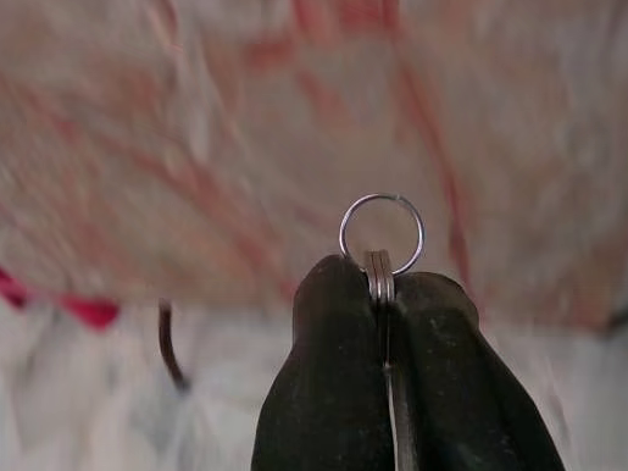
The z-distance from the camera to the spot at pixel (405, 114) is 362 mm.
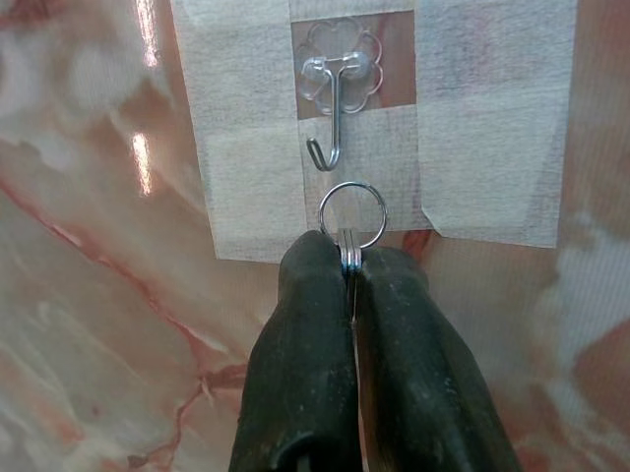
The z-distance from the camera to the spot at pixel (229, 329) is 146 mm.
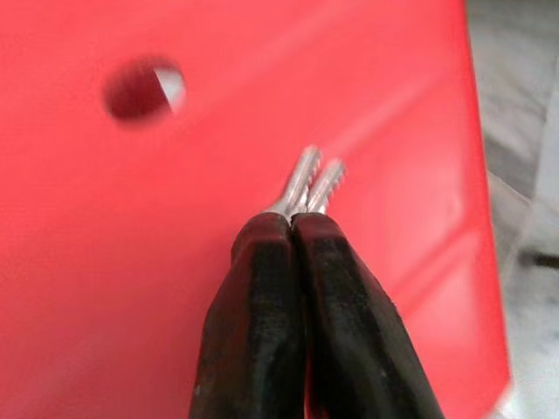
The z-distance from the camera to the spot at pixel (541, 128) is 648 mm.
